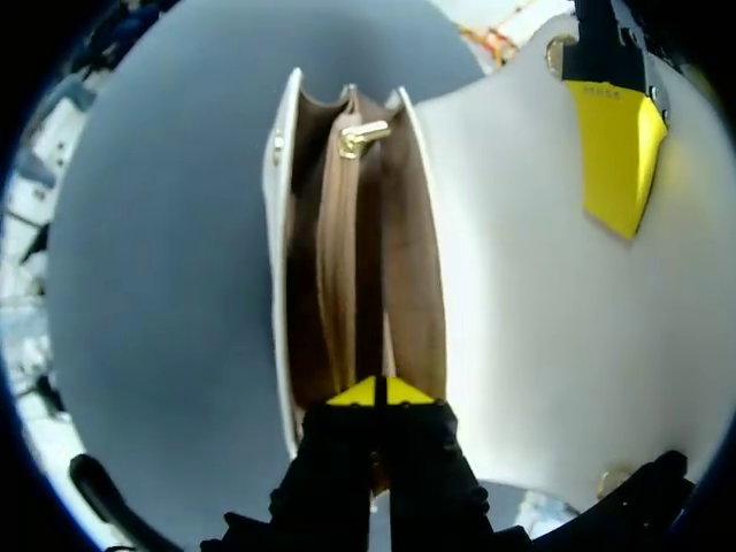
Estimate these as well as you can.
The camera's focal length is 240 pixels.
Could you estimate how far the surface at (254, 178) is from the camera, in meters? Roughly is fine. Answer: 0.17 m
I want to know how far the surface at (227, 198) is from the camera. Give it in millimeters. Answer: 159 mm
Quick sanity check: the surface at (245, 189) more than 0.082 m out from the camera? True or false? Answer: true
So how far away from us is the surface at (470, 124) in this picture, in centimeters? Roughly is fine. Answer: 27 cm
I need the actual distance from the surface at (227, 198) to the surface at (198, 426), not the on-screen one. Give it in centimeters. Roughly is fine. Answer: 19 cm
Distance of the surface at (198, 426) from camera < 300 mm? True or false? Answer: true
